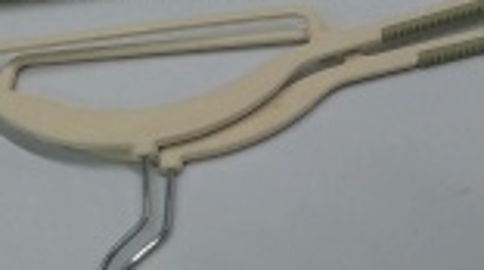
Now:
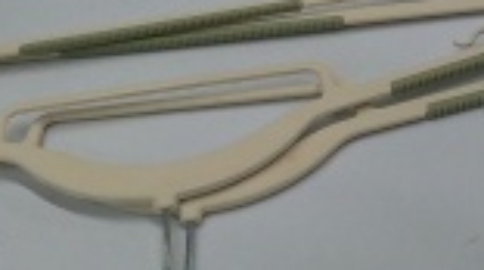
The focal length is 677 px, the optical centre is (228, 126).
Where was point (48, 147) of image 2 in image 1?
[20, 91]
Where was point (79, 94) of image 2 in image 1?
[53, 36]
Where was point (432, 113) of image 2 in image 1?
[424, 61]
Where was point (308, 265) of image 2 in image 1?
[293, 216]
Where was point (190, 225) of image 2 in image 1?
[170, 172]
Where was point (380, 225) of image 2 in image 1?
[367, 175]
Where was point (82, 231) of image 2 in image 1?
[56, 178]
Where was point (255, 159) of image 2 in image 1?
[239, 106]
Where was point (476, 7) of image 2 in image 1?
out of view
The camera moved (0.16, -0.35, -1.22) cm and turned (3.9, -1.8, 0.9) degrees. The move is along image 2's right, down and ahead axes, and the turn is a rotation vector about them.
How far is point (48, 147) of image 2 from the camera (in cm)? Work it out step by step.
Same point in image 1: (20, 91)
Lens distortion: small
Without the rotation = (20, 91) rotated by (-3.9, 1.8, -0.9) degrees = (43, 140)
Shift in y = 140 - 147 = -7 px, too small to triangulate
Estimated depth ≈ 30.8 cm
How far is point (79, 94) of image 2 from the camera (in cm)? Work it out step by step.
Same point in image 1: (53, 36)
Lens distortion: small
Without the rotation = (53, 36) rotated by (-3.9, 1.8, -0.9) degrees = (76, 86)
Shift in y = 86 - 94 = -8 px, too small to triangulate
Estimated depth ≈ 32.7 cm
